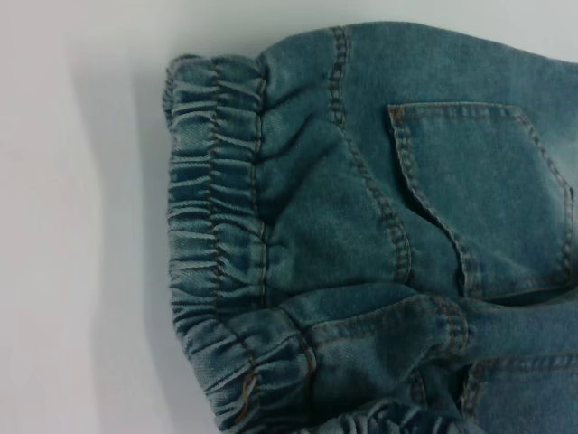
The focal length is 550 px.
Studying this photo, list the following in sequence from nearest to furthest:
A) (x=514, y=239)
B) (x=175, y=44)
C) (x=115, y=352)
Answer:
1. (x=115, y=352)
2. (x=175, y=44)
3. (x=514, y=239)

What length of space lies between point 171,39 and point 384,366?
176 millimetres

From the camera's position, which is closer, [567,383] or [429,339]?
[429,339]

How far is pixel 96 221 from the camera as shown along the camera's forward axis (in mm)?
220

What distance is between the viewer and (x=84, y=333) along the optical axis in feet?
0.679

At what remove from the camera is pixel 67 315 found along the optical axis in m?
0.206

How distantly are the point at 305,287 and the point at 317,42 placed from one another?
0.118 m

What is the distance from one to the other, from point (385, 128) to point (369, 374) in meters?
0.133

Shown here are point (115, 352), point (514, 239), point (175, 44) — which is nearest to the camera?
point (115, 352)

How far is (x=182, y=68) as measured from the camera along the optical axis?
0.230 metres

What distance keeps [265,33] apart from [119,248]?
136mm

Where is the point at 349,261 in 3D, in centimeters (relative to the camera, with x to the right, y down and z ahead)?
(3.0, 1.9, 24.5)

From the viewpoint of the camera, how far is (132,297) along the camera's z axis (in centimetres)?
21.8

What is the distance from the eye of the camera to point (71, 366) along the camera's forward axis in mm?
202

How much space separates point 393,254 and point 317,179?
0.165 feet

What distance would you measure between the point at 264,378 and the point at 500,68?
243mm

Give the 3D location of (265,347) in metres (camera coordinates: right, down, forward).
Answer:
(-0.007, 0.051, 0.218)

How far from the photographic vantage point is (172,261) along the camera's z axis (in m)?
0.222

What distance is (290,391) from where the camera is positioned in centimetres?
21.7

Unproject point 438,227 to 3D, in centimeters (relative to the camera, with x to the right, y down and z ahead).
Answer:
(8.2, 0.4, 29.1)

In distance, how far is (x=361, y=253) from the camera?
0.816 ft

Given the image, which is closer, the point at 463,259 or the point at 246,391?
the point at 246,391

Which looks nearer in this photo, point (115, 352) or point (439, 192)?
point (115, 352)
